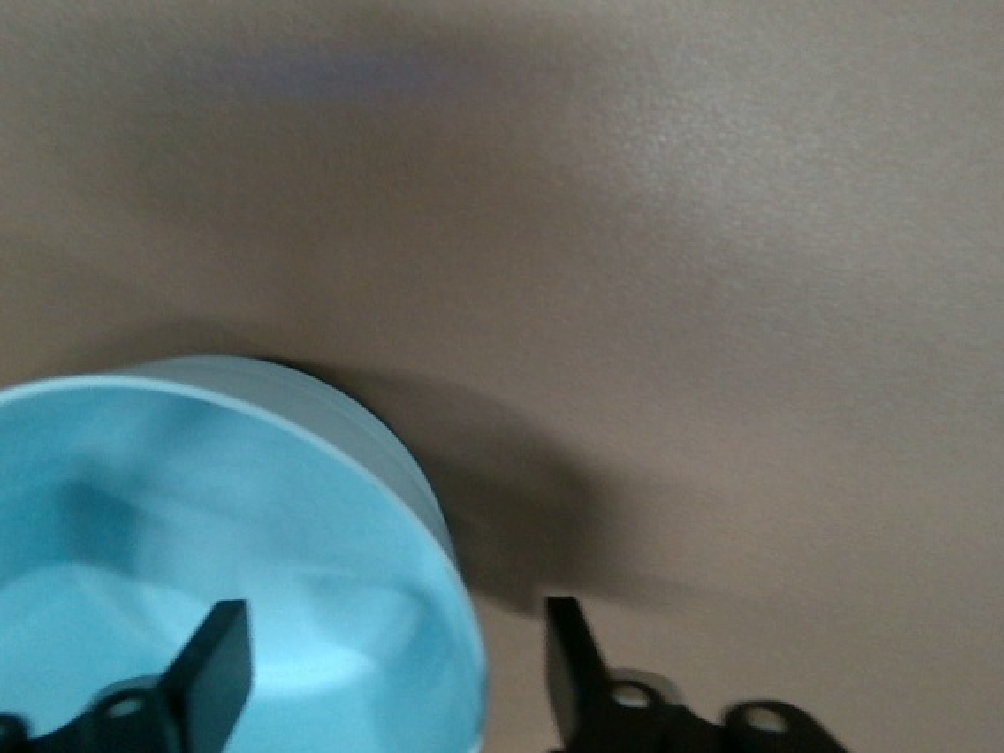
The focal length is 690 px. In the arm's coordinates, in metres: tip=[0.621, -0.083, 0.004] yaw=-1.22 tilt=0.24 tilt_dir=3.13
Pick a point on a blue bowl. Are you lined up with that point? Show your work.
Blue bowl: pixel (138, 538)
Where the gripper would land: (400, 613)
Error right in the picture ≈ -0.065 m
Error up in the picture ≈ 0.017 m
Picture right, in the arm's axes = (cos(yaw), sin(yaw)) = (cos(-1.22), sin(-1.22)) = (0.344, -0.939)
Picture up, in the arm's axes = (-sin(yaw), cos(yaw)) = (0.939, 0.344)
Move = error right × picture right + error up × picture up = -0.065 × (0.344, -0.939) + 0.017 × (0.939, 0.344) = (-0.006, 0.067) m
Target = tip + move = (0.621, -0.083) + (-0.006, 0.067) = (0.615, -0.016) m
Length of the move = √((-0.006)² + 0.067²) = 0.067 m
Lined up (within 0.02 m)? 0.067 ≥ 0.02, so no
